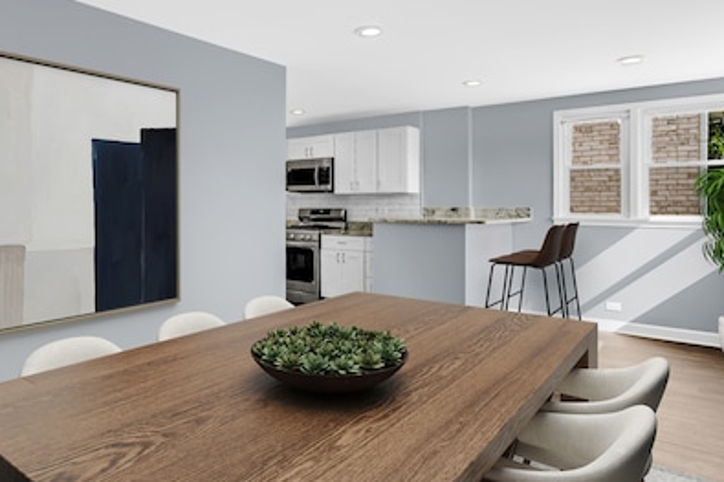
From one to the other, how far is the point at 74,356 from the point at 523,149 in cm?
489

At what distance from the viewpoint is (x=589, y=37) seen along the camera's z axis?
11.9ft

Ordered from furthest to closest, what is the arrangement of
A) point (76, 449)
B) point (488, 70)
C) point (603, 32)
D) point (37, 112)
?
point (488, 70), point (603, 32), point (37, 112), point (76, 449)

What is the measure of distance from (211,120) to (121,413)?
251 cm

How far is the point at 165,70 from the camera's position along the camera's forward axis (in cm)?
311

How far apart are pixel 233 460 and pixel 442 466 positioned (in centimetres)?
40

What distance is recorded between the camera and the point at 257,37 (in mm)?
3316

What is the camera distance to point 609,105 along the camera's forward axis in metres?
5.34

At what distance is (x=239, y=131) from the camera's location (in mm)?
3647

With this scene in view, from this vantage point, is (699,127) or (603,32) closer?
(603,32)

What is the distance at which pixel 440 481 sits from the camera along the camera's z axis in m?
1.04

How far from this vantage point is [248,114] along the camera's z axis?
147 inches

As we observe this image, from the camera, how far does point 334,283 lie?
6.36m

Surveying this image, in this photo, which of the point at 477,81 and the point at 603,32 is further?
the point at 477,81

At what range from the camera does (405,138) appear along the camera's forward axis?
616 centimetres

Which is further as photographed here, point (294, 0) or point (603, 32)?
point (603, 32)

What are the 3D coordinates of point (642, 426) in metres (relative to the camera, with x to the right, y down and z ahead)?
(0.64, 0.43, 1.41)

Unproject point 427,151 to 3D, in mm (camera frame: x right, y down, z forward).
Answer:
(687, -993, 6284)

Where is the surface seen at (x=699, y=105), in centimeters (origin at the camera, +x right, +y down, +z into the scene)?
(275, -113, 504)

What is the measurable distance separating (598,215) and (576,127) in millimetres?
859

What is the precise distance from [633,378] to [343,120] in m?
5.27

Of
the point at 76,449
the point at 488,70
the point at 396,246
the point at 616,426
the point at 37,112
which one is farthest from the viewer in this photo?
the point at 396,246

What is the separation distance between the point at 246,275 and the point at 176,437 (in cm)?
263
